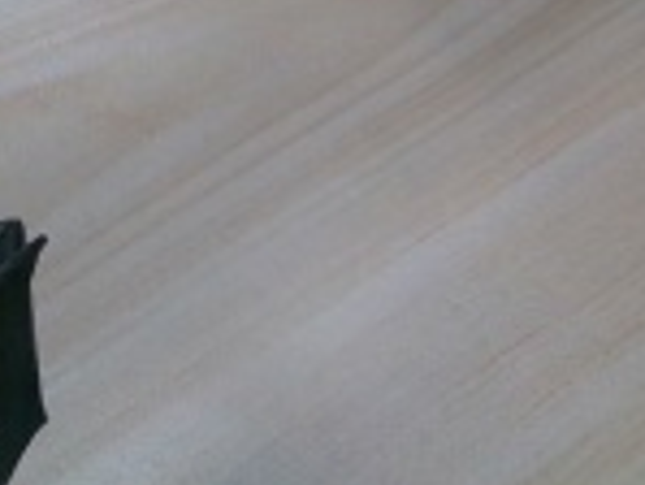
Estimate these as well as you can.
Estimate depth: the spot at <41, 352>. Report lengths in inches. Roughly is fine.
Around 6 inches.
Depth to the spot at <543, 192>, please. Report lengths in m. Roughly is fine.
Around 0.18 metres.
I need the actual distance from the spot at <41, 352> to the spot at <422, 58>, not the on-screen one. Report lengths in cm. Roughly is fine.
Around 10 centimetres.
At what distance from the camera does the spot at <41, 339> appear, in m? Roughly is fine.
Around 0.15 metres.
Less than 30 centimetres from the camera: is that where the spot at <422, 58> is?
Yes.
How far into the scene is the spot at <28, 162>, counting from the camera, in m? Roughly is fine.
Around 0.17 metres.
